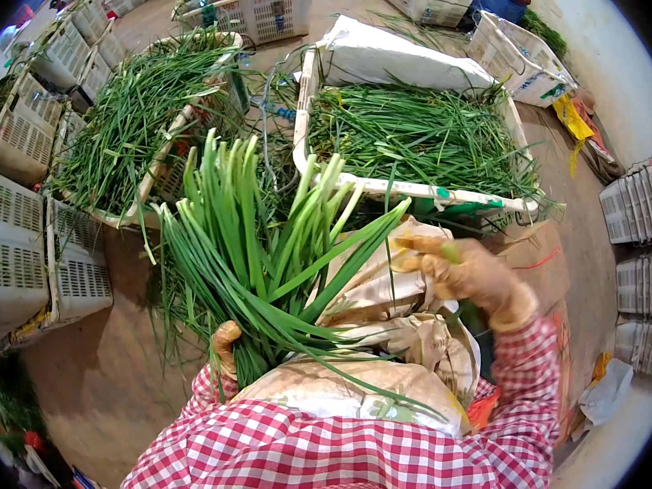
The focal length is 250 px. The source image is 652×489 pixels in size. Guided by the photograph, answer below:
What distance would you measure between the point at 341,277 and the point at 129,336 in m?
1.005

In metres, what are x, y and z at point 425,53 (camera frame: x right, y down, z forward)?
(0.304, -0.570, 0.542)

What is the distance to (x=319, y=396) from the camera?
208mm

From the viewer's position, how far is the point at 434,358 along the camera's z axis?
348 mm

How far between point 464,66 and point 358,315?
79.9cm

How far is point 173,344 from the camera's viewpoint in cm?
73.9

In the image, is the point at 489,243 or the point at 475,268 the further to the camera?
the point at 489,243

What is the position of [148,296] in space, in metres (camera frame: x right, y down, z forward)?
(-0.664, 0.194, 0.751)

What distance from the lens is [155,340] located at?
0.741 m

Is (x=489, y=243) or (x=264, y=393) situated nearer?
(x=264, y=393)

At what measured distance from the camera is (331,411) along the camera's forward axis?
195mm

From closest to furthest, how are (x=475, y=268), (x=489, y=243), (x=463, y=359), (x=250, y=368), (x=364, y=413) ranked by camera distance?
(x=364, y=413) < (x=475, y=268) < (x=250, y=368) < (x=463, y=359) < (x=489, y=243)

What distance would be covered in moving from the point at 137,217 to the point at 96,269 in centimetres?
52.9

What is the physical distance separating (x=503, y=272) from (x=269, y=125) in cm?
91.6

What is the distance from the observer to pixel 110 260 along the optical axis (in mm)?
756

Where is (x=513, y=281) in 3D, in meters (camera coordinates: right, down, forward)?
(0.195, 0.038, 0.204)

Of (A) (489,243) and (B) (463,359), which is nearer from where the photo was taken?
(B) (463,359)

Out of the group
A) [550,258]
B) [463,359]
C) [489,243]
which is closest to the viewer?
[463,359]

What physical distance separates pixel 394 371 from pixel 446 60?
2.711ft

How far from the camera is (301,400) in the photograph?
0.203 metres

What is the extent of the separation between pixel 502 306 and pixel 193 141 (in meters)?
0.759

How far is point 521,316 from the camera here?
20.0cm

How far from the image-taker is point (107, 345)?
73.4 cm
